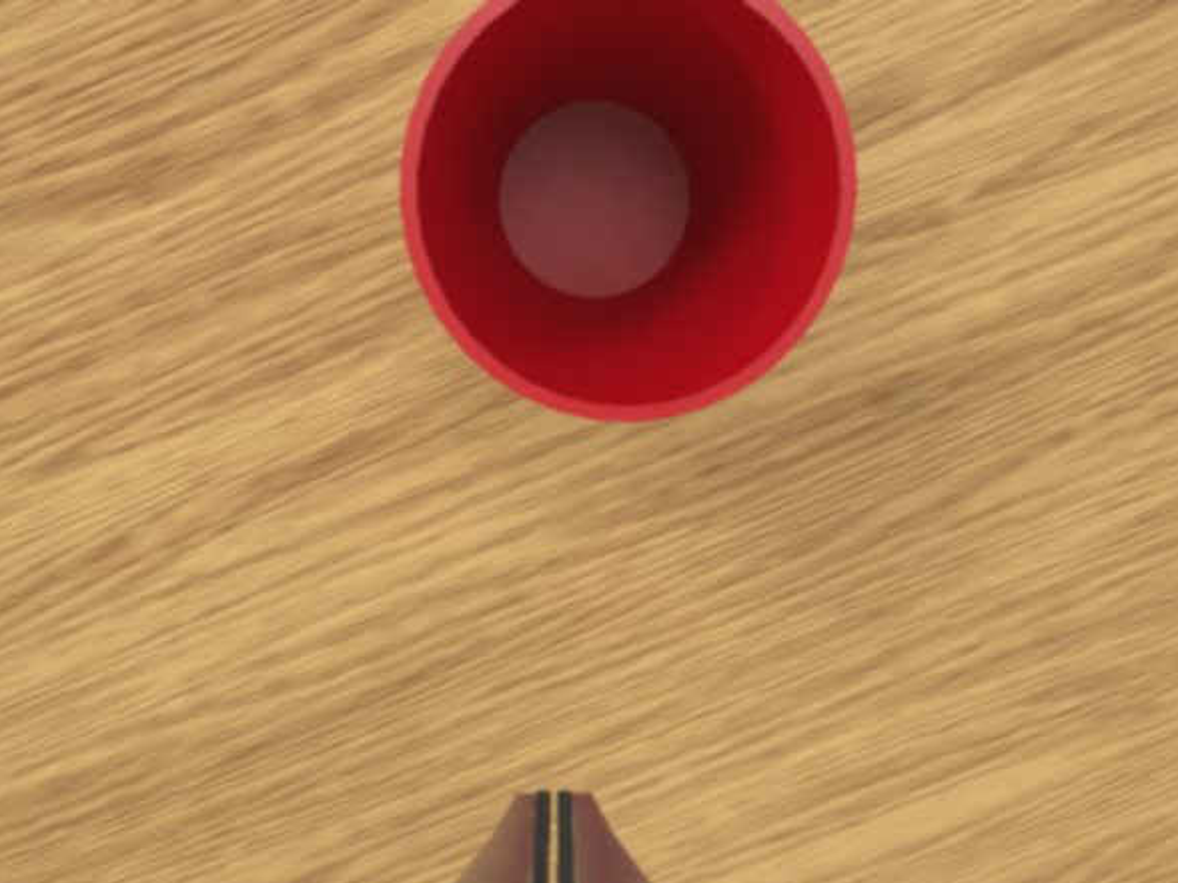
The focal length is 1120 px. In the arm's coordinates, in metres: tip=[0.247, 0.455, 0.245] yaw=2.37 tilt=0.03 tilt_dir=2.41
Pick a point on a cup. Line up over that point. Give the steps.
Cup: at (628, 197)
Spot straight below the gripper: (537, 470)
Error right in the picture: about 0.024 m
Error up in the picture: about 0.077 m
Picture right, in the arm's axes = (cos(yaw), sin(yaw)) = (cos(2.37), sin(2.37)) = (-0.717, 0.697)
Picture up, in the arm's axes = (-sin(yaw), cos(yaw)) = (-0.697, -0.717)
Move = error right * picture right + error up * picture up = 0.024 * (-0.717, 0.697) + 0.077 * (-0.697, -0.717) = (-0.071, -0.038) m
Goal = tip + move = (0.247, 0.455) + (-0.071, -0.038) = (0.176, 0.417) m
Distance to move = sqrt((-0.071)^2 + (-0.038)^2) = 0.081 m
Lined up before the move (within 0.02 m)? 0.081 >= 0.02, so no
